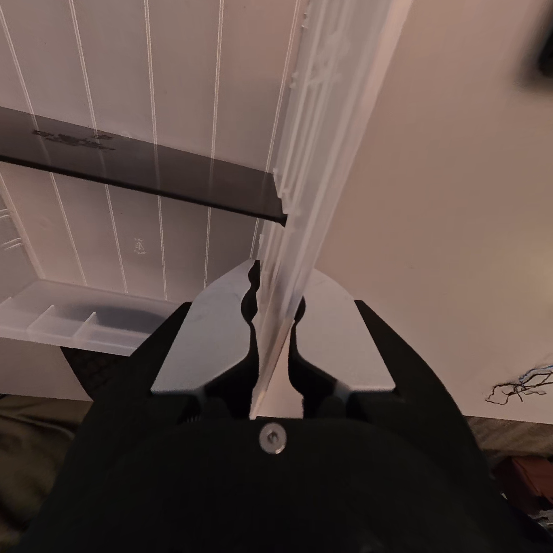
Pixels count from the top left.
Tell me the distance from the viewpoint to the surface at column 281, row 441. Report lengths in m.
0.051 meters.
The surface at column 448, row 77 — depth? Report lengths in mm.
Roughly 122 millimeters.
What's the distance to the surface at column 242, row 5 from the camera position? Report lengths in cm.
It's about 10.9 centimeters away.
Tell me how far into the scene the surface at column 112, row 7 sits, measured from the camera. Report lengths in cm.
Maybe 11.0 centimeters.
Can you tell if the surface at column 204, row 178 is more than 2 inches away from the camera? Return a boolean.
True
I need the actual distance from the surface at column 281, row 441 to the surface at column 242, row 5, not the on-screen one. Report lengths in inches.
Roughly 6.9 inches.
